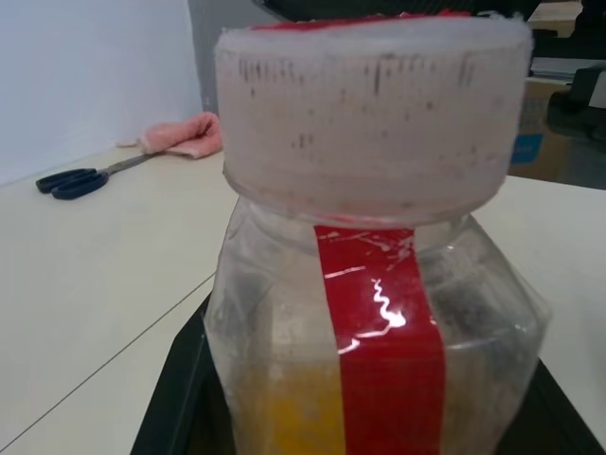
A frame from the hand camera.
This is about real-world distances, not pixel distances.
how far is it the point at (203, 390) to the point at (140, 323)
About 0.25 m
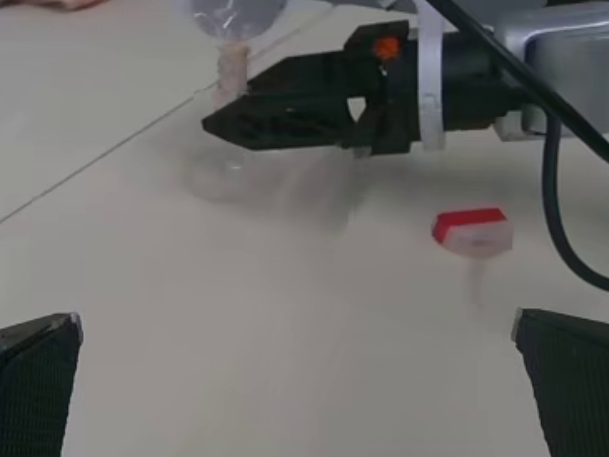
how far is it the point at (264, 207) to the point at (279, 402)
About 0.14 m
